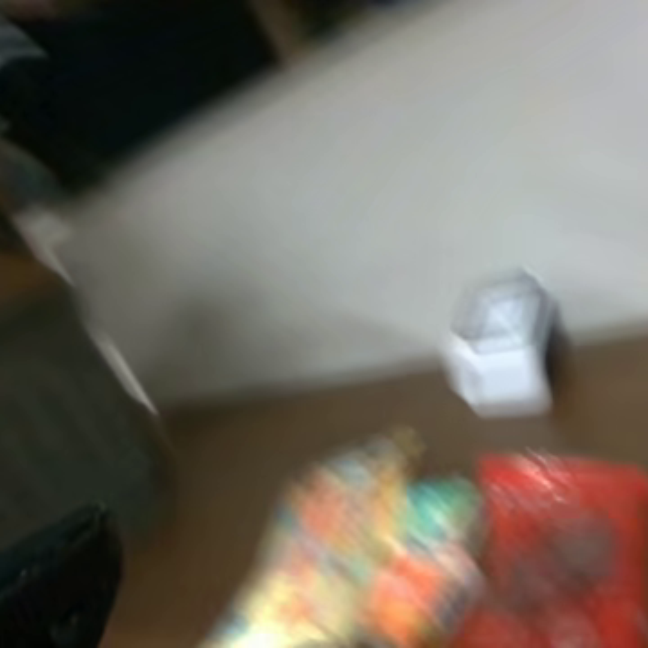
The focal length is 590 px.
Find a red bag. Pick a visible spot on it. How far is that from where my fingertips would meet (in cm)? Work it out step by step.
Where the fingertips would meet: pixel (400, 536), depth ≈ 9.5 cm
Red bag: pixel (573, 506), depth ≈ 35.3 cm
Forward = object depth - fingertip depth = 35.3 - 9.5 = 25.8 cm
Right of the fingertips ≈ 10.4 cm
Down from the fingertips ≈ 7.7 cm
Total distance = √(forward² + right² + down²) = √(25.8² + 10.4² + 7.7²) = 28.9 cm
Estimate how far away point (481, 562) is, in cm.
37.0
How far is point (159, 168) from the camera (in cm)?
83.4
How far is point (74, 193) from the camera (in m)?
0.94
